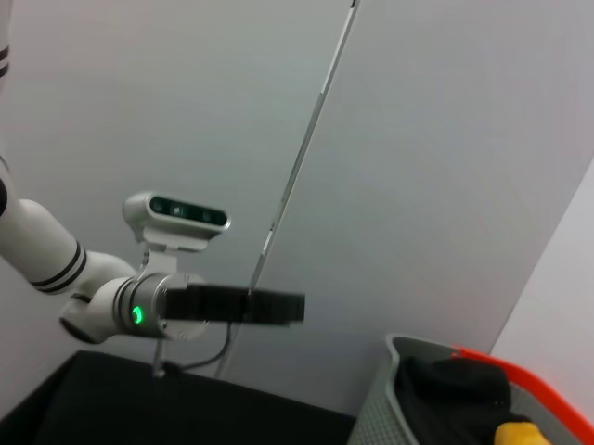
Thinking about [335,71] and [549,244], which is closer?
[335,71]

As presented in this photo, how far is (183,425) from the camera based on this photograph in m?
0.727

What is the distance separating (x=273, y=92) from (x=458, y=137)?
0.257m

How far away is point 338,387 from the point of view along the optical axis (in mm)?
872

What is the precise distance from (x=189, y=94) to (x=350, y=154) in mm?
221

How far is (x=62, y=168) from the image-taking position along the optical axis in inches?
28.47

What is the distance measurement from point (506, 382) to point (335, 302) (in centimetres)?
26.3

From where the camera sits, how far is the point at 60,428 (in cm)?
64.9

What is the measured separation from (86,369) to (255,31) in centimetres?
49.5

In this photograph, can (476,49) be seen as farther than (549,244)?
No

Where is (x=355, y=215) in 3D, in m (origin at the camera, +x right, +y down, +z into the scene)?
(0.072, -0.013, 0.780)

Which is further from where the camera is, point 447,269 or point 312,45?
point 447,269

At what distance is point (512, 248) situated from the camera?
32.44 inches

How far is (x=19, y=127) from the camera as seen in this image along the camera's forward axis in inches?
27.64

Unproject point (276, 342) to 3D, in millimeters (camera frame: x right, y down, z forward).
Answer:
(-40, 174, 832)

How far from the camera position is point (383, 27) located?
0.705 meters

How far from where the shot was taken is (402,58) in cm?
71.9

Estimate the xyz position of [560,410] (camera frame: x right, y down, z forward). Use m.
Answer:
(0.335, 0.242, 0.741)

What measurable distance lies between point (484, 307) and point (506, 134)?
0.261 meters

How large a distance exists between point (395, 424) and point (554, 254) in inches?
14.37

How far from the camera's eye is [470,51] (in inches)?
28.53
